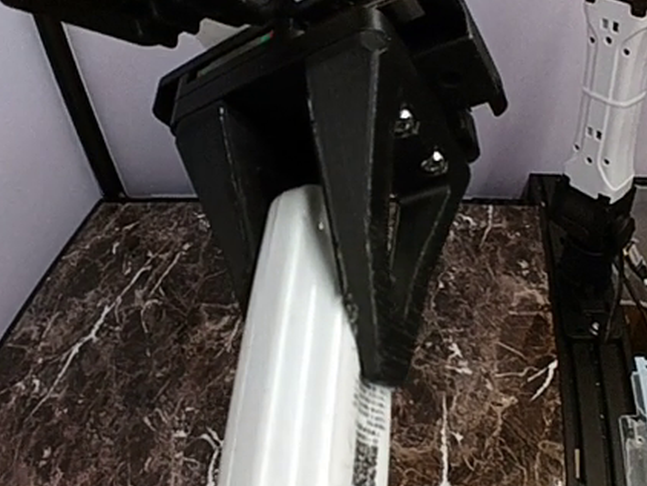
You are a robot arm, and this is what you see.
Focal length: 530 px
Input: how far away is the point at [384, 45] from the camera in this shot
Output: About 11.7 cm.
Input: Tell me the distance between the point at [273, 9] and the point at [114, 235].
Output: About 72.4 cm.
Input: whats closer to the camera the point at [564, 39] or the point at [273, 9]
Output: The point at [273, 9].
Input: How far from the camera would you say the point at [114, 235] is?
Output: About 78.6 cm.
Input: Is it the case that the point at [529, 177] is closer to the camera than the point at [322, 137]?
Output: No.
